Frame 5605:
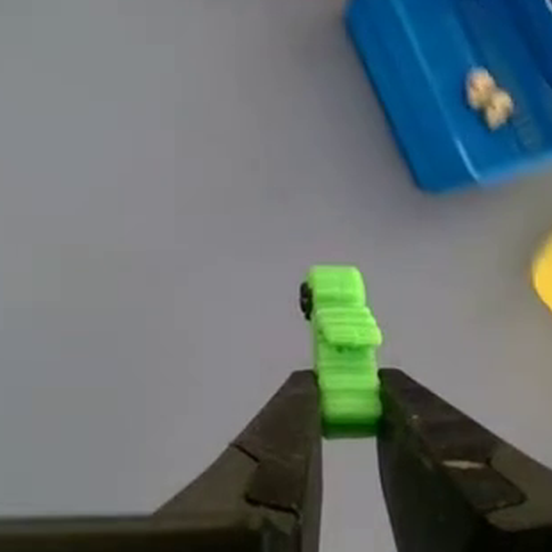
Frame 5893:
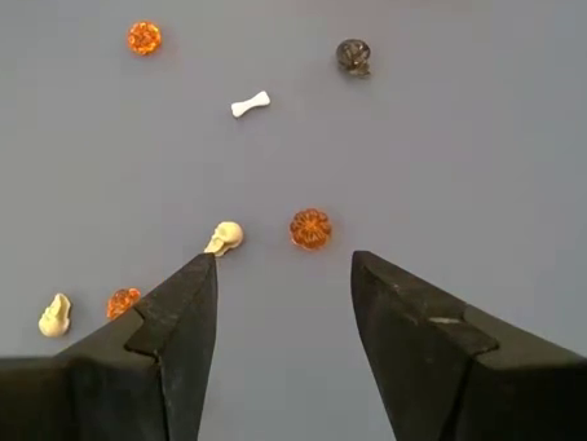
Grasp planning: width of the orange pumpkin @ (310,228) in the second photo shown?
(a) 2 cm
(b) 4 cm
a
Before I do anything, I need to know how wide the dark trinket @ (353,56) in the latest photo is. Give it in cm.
2 cm.
